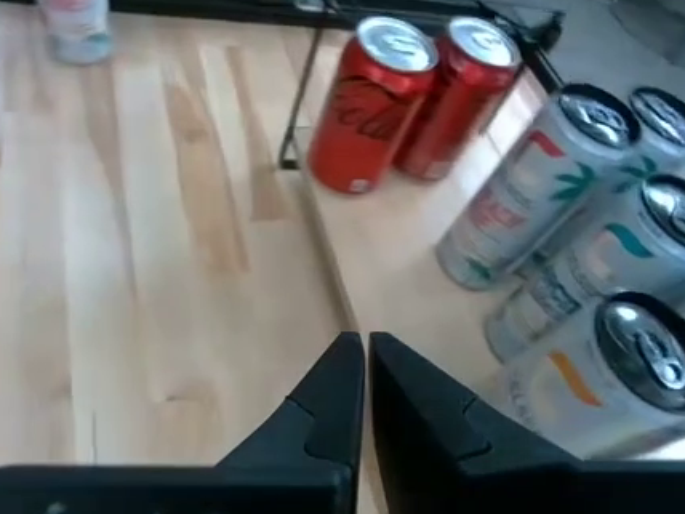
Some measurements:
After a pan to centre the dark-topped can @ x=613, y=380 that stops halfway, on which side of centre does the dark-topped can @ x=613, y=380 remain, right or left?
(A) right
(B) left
(A)
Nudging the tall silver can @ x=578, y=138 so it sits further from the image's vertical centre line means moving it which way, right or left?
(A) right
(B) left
(A)
